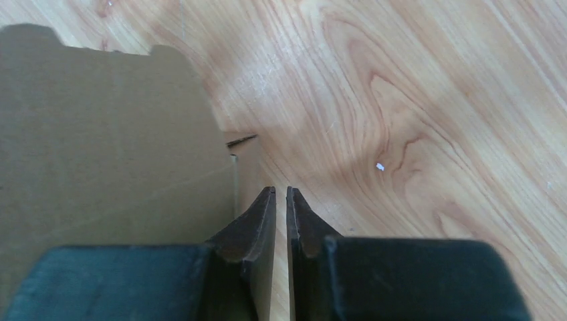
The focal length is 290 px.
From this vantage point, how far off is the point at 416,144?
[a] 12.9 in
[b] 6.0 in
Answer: [b]
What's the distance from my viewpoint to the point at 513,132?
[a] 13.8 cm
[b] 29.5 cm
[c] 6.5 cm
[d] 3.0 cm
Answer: [a]
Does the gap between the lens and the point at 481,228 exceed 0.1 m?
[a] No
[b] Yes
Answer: [b]
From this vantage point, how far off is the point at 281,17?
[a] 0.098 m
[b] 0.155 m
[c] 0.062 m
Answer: [b]
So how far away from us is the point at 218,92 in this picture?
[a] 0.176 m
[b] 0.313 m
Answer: [a]
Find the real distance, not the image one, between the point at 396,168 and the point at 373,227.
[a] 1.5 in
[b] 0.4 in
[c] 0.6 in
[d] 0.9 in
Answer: [a]
